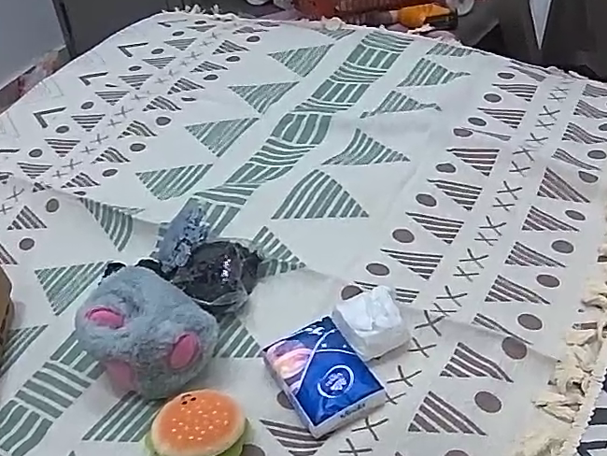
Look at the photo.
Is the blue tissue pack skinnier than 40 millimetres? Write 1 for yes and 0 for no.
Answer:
0
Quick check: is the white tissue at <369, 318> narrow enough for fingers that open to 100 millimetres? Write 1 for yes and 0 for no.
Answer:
1
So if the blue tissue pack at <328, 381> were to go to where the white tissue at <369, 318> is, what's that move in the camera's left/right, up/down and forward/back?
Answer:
right 29 millimetres, up 39 millimetres, forward 22 millimetres
